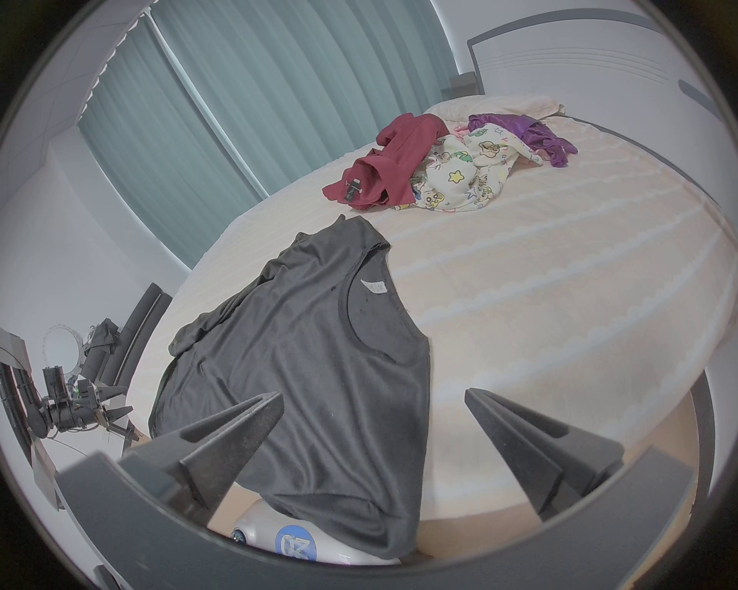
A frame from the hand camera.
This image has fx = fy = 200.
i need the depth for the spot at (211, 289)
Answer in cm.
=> ~55.1 centimetres
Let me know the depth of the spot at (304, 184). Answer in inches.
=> ~36.0 inches
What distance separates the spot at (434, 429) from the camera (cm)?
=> ~12.9 centimetres
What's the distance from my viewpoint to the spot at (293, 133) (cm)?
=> ~117.3 centimetres
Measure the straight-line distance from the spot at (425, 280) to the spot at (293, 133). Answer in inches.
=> ~64.3 inches
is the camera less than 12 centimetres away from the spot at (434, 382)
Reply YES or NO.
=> NO
